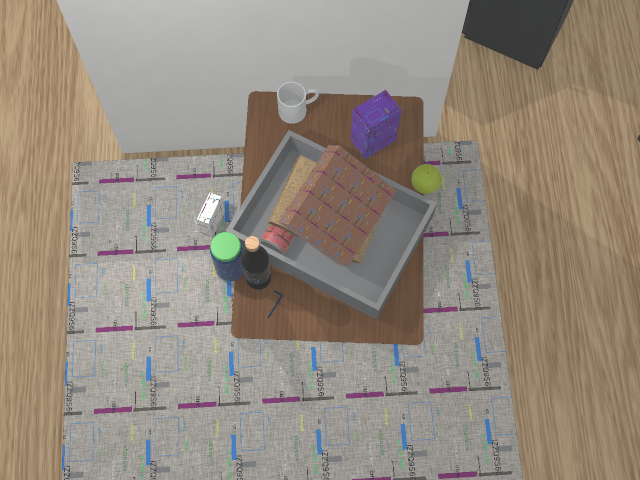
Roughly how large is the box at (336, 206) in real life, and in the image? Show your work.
Physical size ≈ 21.7 cm
Edge pixels: (312, 245), (364, 165)
Apparent size = √((364 - 312)² + (245 - 165)²) = 95 px
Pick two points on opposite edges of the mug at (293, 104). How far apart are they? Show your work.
Physical size ≈ 9.9 cm
Edge pixels: (287, 122), (300, 85)
Apparent size = √((300 - 287)² + (122 - 85)²) = 39 px
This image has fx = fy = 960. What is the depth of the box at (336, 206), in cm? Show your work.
Distance from the camera = focal length × physical size / apparent size = 960 × 21.7 / 95 = 219.3 cm
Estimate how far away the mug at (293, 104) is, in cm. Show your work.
Distance from the camera = focal length × physical size / apparent size = 960 × 9.9 / 39 = 243.7 cm
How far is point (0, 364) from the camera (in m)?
2.878
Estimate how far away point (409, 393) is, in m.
2.165
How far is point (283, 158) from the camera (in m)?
2.350
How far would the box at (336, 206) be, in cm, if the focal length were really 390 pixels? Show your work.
Distance from the camera = focal length × physical size / apparent size = 390 × 21.7 / 95 = 89.1 cm
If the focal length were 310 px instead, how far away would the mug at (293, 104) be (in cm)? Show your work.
Distance from the camera = focal length × physical size / apparent size = 310 × 9.9 / 39 = 78.7 cm
